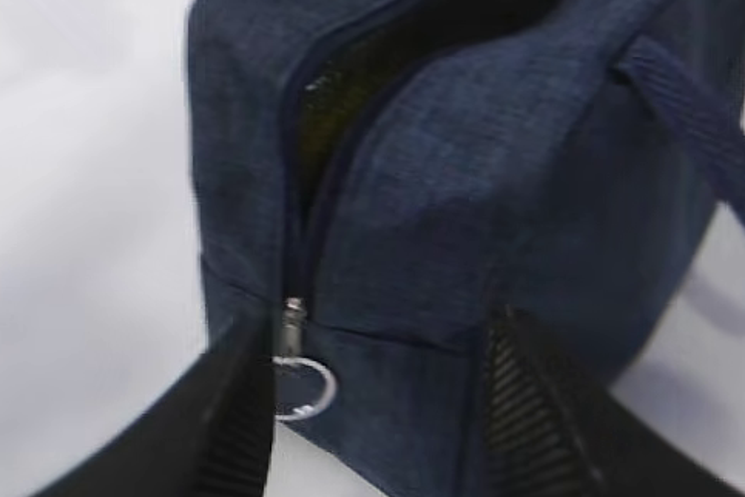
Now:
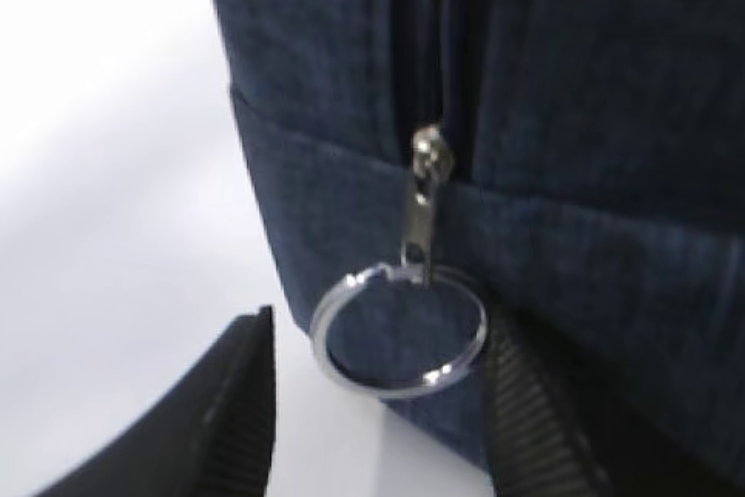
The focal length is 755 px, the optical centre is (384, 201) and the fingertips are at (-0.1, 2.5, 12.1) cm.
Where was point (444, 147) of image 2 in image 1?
[303, 306]
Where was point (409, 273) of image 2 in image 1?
[288, 361]
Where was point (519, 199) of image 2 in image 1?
[334, 331]
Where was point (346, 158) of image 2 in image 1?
[257, 302]
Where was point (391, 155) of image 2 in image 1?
[277, 304]
